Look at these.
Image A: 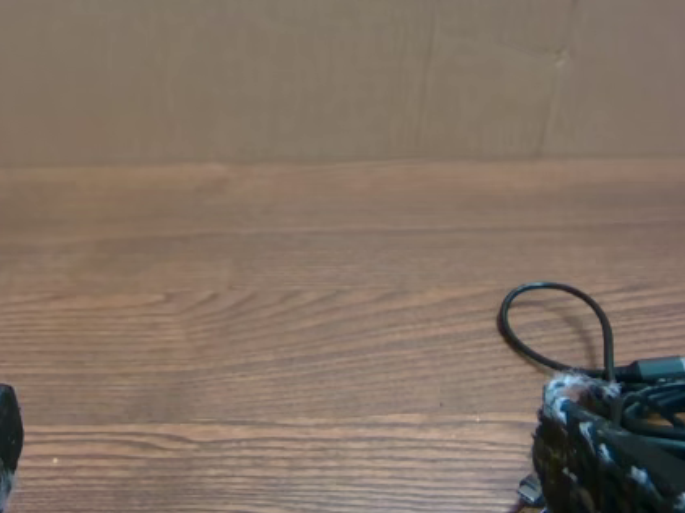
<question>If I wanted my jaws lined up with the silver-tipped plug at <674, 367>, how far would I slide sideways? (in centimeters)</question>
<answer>21.2 right</answer>
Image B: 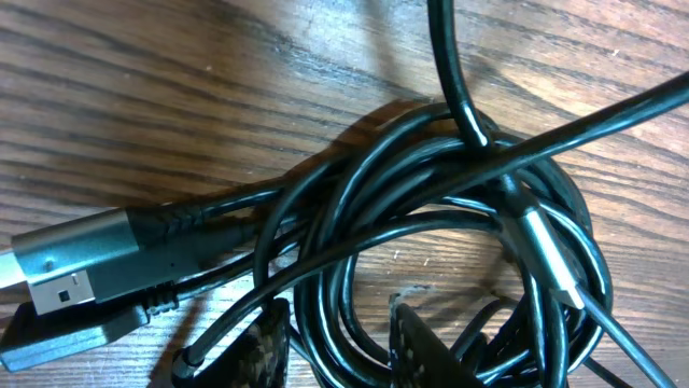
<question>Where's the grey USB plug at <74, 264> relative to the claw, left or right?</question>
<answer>left</answer>
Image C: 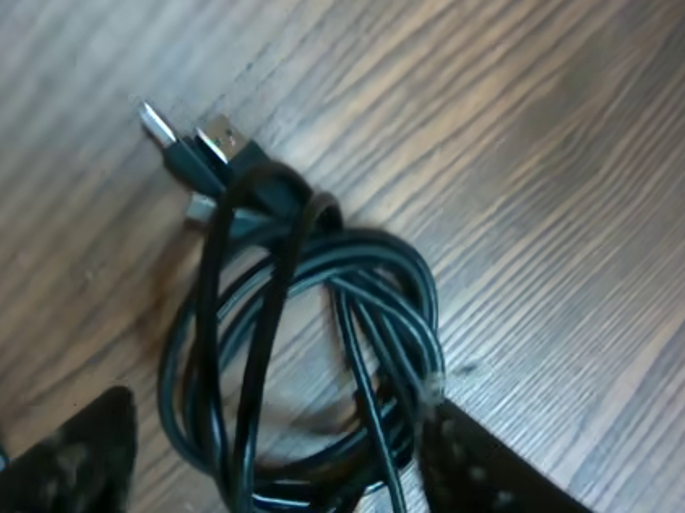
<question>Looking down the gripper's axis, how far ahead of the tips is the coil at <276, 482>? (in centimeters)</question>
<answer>5.5</answer>
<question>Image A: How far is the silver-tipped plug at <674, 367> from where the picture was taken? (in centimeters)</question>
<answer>28.4</answer>
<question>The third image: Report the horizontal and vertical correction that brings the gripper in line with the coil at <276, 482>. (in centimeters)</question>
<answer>0.2 left / 8.7 down</answer>
